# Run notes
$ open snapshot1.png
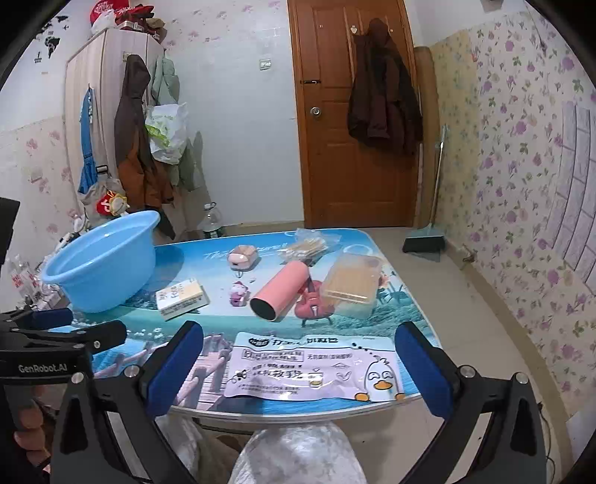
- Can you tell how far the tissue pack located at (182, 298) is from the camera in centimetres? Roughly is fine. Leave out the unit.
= 25
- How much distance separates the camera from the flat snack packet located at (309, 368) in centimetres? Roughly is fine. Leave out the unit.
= 18
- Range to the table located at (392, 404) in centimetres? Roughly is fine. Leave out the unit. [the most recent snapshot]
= 15
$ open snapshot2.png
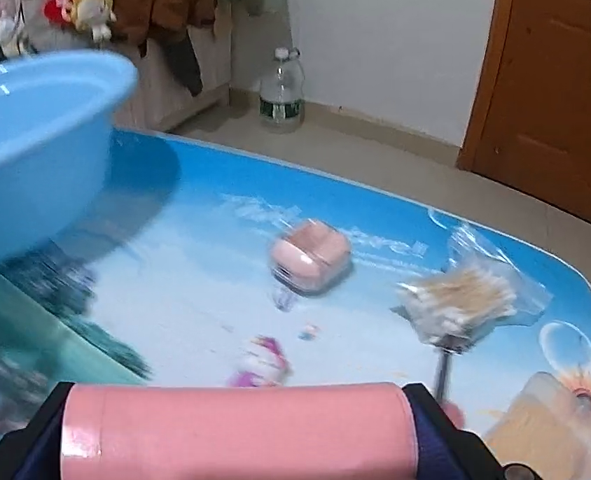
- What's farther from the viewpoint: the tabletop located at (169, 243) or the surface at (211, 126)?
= surface at (211, 126)
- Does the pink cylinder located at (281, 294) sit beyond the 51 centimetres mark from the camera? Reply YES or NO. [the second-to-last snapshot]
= NO
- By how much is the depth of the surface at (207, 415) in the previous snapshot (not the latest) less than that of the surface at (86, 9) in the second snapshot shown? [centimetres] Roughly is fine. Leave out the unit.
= 71
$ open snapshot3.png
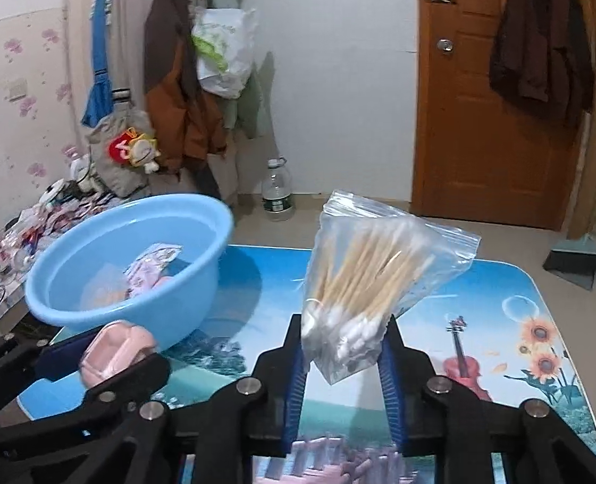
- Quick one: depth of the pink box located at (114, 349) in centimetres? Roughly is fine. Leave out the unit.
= 14
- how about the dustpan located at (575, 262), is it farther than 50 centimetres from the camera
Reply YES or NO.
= YES
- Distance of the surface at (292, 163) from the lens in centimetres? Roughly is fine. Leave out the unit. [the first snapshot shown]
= 156
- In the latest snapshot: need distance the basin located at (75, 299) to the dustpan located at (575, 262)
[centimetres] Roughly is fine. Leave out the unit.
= 167
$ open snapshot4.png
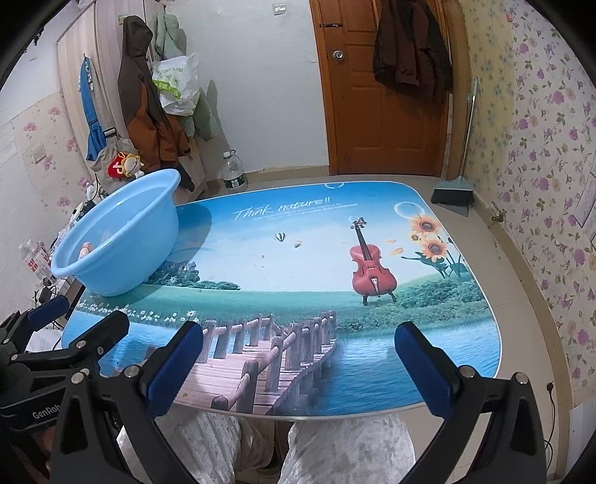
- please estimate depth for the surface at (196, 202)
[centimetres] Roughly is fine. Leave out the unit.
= 43
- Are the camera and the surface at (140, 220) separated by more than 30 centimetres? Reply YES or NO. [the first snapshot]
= YES
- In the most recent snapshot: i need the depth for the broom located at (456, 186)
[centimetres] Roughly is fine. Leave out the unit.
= 113
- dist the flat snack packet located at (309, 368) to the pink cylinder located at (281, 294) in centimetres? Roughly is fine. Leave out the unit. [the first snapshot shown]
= 10
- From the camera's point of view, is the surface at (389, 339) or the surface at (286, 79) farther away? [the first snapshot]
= surface at (286, 79)
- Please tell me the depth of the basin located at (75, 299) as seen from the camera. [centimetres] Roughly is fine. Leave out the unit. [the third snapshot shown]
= 33
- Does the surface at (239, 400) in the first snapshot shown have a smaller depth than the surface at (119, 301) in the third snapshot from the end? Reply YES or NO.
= YES
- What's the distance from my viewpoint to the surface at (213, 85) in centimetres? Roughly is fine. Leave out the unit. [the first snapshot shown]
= 124
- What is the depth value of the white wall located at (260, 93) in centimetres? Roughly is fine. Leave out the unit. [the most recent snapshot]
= 125
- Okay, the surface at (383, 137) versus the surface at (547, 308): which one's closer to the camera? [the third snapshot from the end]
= surface at (547, 308)
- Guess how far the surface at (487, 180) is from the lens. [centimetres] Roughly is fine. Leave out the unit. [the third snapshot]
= 146
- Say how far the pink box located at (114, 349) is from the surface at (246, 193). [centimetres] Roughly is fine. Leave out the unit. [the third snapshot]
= 187
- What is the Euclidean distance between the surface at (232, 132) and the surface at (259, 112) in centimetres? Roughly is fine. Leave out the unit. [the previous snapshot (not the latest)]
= 32
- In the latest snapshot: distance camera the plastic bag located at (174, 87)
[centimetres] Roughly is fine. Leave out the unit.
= 78
